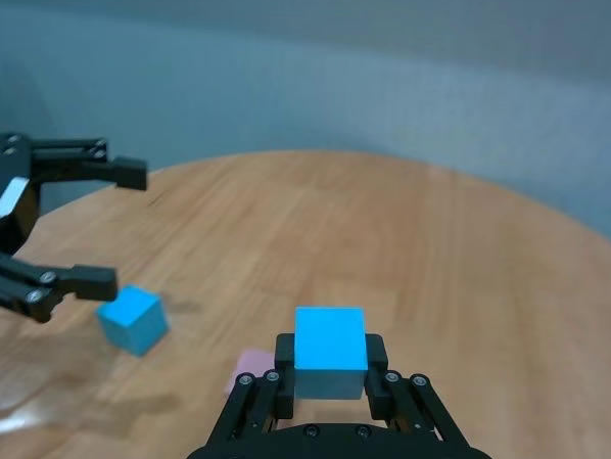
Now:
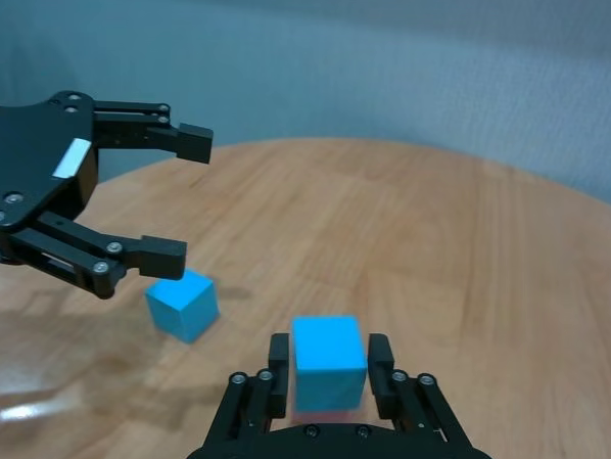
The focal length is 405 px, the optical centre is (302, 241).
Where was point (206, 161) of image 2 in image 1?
[144, 189]
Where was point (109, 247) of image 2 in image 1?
[43, 277]
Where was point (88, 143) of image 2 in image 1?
[26, 181]
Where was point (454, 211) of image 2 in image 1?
[397, 216]
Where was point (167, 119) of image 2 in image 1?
[103, 153]
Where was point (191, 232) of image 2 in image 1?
[146, 250]
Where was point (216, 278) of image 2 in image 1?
[167, 294]
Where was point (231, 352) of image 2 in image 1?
[179, 362]
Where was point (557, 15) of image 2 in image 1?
[481, 31]
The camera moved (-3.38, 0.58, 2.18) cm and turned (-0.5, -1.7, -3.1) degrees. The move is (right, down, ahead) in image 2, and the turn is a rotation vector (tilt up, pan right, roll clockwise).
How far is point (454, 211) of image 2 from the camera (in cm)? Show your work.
In image 1: (397, 216)
Lens distortion: small
Corrected for the turn = (397, 216) rotated by (0.5, 1.7, 3.1) degrees = (411, 218)
Disparity in x = 411 − 454 = -43 px
Pixels from centre = 411 − 302 = 109 px
Depth = (focal length × move right − pixels from centre × move ahead) / disparity = (405 × (-3.38) − 109 × 2.18) / (-43) = (-1368.9 − 237.62) / (-43) = -1606.52 / (-43) = 37.4 cm
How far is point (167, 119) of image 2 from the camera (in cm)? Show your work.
In image 1: (103, 153)
Lens distortion: small
Corrected for the turn = (103, 153) rotated by (0.5, 1.7, 3.1) degrees = (122, 140)
Disparity in x = 122 − 167 = -45 px
Pixels from centre = 122 − 302 = -180 px
Depth = (focal length × move right − pixels from centre × move ahead) / disparity = (405 × (-3.38) − (-180) × 2.18) / (-45) = (-1368.9 − (-392.4)) / (-45) = -976.5 / (-45) = 21.7 cm
